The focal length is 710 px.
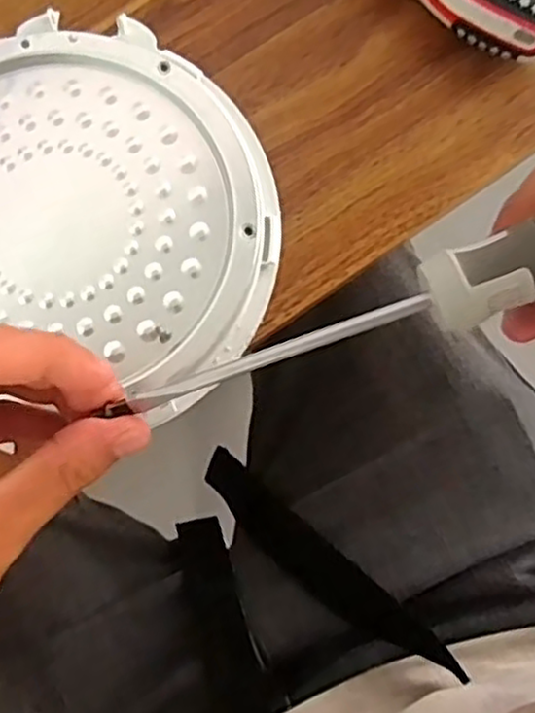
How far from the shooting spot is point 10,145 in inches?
12.55

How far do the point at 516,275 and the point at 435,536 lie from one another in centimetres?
31.3

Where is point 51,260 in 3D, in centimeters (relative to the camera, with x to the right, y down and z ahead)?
(-10.0, -4.4, 31.6)

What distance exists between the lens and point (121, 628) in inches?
18.68

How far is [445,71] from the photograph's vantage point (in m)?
0.353

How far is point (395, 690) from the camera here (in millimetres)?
442

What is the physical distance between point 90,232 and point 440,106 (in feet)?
0.601

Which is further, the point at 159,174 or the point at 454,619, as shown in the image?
the point at 454,619

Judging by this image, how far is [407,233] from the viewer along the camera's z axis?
1.130 feet

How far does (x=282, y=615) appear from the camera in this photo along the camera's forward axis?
1.518 feet

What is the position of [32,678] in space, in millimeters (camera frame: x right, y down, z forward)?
(-150, 203, 458)

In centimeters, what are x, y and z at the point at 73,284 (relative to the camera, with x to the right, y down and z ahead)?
(-8.9, -3.3, 31.5)

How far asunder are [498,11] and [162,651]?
1.368ft

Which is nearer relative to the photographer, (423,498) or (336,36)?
(336,36)

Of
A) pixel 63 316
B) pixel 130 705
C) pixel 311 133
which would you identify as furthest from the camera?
pixel 130 705

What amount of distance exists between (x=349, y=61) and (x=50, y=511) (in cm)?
26.2

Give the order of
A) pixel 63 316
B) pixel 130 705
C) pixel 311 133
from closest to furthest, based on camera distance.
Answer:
pixel 63 316 < pixel 311 133 < pixel 130 705

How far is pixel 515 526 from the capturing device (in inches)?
18.74

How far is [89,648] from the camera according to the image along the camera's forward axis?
1.534ft

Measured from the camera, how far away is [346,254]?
34.0 cm

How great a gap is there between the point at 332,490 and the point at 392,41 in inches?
11.29

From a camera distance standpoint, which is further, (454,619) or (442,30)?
(454,619)

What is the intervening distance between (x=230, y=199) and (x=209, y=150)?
2.7cm
